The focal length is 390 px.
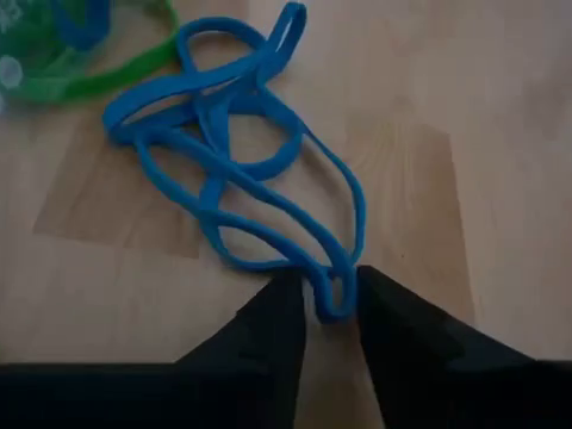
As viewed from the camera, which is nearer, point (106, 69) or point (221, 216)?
point (221, 216)

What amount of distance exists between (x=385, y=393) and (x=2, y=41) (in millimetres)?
138

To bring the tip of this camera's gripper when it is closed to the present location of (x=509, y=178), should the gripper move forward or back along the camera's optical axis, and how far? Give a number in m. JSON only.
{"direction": "forward", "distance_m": 0.027}

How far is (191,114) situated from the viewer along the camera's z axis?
0.379 feet

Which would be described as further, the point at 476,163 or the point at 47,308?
the point at 476,163

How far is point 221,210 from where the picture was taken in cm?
10.7

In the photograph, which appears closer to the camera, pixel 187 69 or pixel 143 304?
pixel 143 304

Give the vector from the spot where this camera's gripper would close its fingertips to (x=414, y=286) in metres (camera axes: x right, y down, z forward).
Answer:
(0.023, 0.001, 0.000)

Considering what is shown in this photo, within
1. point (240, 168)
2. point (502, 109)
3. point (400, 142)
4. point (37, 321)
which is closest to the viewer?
point (37, 321)

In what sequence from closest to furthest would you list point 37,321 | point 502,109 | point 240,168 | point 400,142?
point 37,321 < point 240,168 < point 400,142 < point 502,109

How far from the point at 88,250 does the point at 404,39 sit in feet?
0.461

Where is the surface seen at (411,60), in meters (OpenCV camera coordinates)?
(0.048, -0.059, 0.147)

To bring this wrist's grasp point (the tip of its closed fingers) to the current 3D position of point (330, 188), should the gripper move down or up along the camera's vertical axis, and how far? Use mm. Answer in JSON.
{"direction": "up", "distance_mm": 28}

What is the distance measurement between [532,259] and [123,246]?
0.124m

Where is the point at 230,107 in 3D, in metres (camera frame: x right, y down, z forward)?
(-0.017, -0.033, 0.120)

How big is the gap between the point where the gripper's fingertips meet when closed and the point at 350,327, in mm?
13

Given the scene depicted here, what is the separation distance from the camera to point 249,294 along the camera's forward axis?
97 mm

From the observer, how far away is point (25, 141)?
102mm

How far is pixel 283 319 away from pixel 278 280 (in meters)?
0.021

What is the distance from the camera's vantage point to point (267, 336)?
0.067 m

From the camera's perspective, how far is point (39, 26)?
0.116m

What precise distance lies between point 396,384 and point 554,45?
18.7 cm

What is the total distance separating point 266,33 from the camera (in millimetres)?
140

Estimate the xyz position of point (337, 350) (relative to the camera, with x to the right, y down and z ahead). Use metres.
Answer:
(0.013, 0.035, 0.099)

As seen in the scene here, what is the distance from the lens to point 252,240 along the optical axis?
0.105 metres

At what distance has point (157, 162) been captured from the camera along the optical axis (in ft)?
0.357

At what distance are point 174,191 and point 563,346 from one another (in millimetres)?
122
